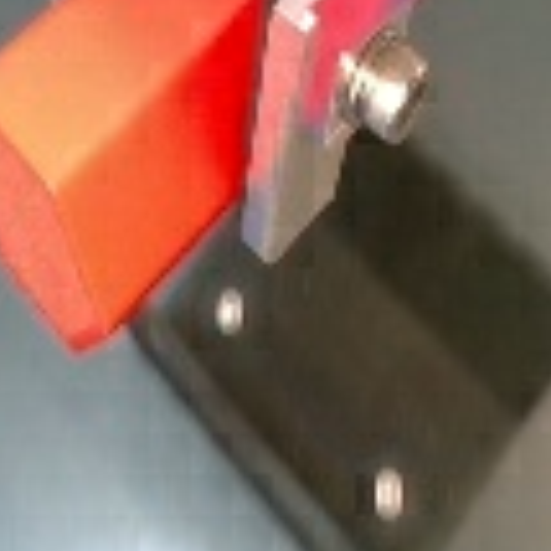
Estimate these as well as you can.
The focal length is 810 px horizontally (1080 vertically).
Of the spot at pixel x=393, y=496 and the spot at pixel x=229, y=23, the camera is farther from the spot at pixel x=393, y=496.
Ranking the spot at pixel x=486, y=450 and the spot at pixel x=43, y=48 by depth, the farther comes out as the spot at pixel x=486, y=450.
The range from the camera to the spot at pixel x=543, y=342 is 12in.
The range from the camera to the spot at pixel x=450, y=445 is 12in.
